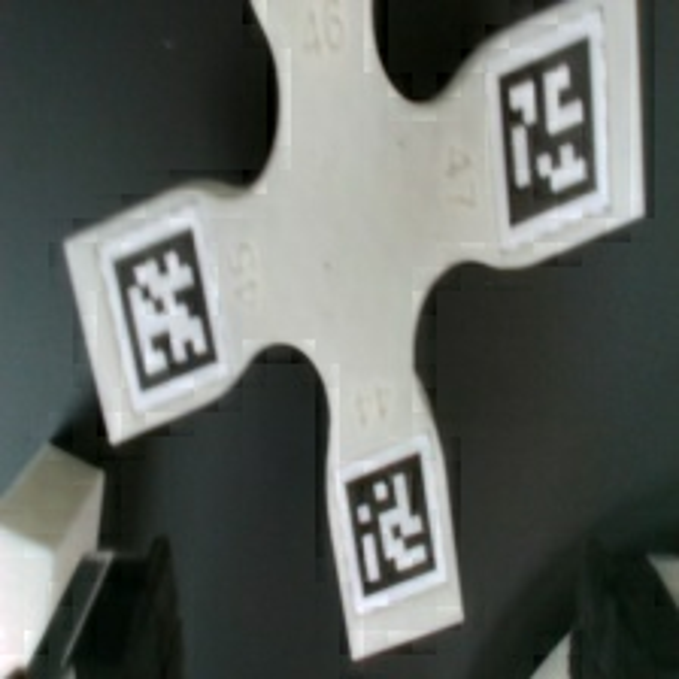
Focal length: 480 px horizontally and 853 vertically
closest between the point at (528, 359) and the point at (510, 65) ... The point at (510, 65)
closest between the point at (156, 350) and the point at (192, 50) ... The point at (156, 350)
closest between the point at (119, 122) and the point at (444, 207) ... The point at (444, 207)
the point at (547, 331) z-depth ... 15.5 cm
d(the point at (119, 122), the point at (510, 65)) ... 11.2 cm
